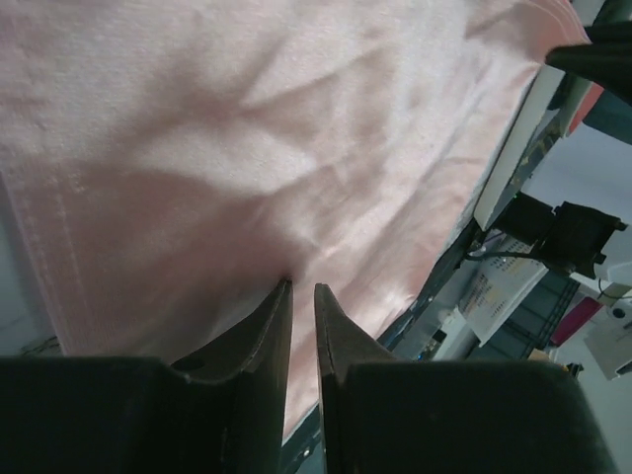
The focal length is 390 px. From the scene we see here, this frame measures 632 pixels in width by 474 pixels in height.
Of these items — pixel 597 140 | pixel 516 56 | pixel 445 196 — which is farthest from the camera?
pixel 597 140

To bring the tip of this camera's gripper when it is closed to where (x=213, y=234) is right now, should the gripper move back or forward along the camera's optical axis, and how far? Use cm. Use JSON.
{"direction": "back", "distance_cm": 4.4}

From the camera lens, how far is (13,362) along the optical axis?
0.03 meters

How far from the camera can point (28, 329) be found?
2.98 inches

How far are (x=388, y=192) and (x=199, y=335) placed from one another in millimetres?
105

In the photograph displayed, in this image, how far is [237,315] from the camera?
138 millimetres

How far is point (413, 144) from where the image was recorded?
17.2cm

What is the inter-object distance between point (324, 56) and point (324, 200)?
0.05m

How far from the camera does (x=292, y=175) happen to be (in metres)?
0.12

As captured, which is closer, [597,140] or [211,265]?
[211,265]

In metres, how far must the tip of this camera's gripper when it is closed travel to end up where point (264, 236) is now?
0.04

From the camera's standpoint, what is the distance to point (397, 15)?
114 millimetres

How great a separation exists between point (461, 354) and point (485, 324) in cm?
41.0

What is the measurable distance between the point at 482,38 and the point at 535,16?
1.67 inches

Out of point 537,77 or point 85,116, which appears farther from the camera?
point 537,77

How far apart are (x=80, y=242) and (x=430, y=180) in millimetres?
181

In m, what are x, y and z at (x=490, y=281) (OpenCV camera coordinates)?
(0.383, 0.090, 0.860)

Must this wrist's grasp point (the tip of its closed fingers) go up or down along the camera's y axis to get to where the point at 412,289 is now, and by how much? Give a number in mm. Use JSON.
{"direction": "down", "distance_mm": 22}

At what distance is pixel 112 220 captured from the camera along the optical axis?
0.08 metres

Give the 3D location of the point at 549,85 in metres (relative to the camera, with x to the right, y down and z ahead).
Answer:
(0.182, -0.123, 0.301)

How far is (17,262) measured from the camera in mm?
67

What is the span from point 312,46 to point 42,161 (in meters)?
0.07

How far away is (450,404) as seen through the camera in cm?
3.1

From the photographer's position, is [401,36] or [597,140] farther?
[597,140]

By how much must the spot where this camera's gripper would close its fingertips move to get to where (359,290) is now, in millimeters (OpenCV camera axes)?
(32, 11, 88)

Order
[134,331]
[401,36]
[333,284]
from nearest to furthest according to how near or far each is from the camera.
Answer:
[134,331] < [401,36] < [333,284]

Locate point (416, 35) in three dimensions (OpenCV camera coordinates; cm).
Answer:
(3.2, -6.9, 12.8)
